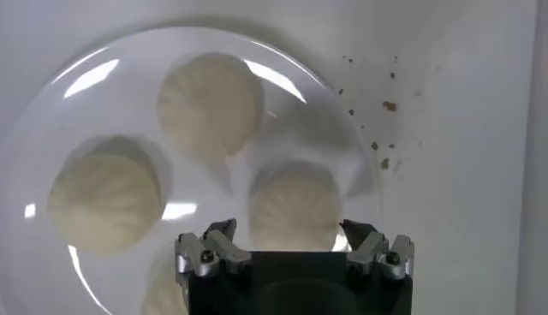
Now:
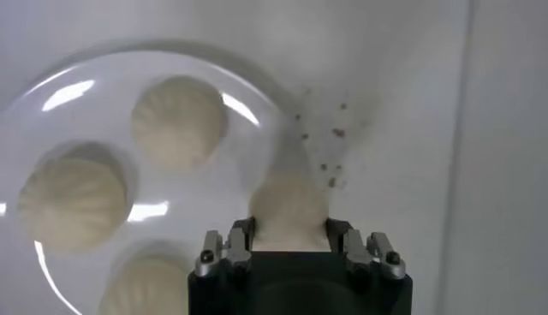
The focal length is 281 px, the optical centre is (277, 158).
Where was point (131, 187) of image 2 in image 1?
[164, 184]
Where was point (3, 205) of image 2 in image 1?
[32, 205]
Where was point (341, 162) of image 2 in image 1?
[393, 141]
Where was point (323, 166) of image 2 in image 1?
[373, 145]
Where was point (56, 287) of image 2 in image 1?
[93, 293]
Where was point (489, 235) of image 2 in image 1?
out of view
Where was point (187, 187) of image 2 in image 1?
[224, 179]
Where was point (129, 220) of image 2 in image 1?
[163, 220]
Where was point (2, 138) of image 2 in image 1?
[26, 135]
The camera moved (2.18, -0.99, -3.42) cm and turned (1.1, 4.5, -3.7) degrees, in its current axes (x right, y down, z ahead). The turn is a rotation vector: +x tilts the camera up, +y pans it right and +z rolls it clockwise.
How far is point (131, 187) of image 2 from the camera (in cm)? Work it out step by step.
Same point in image 1: (164, 184)
Lens distortion: small
Corrected for the turn = (164, 184) rotated by (-1.1, -4.5, 3.7) degrees = (136, 182)
Parallax in x = 136 - 131 = 5 px, too small to triangulate
Depth by eye ≈ 27.4 cm
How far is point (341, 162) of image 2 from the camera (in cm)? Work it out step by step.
Same point in image 1: (393, 141)
Lens distortion: small
Corrected for the turn = (393, 141) rotated by (-1.1, -4.5, 3.7) degrees = (369, 153)
Parallax in x = 369 - 341 = 28 px
Pixels from centre = 369 - 277 = 92 px
Depth = (focal length × move right - pixels from centre × move ahead) / parallax = (281 × 2.18 - 92 × (-3.42)) / 28 = (612.58 - (-314.64)) / 28 = 927.22 / 28 = 33.1 cm
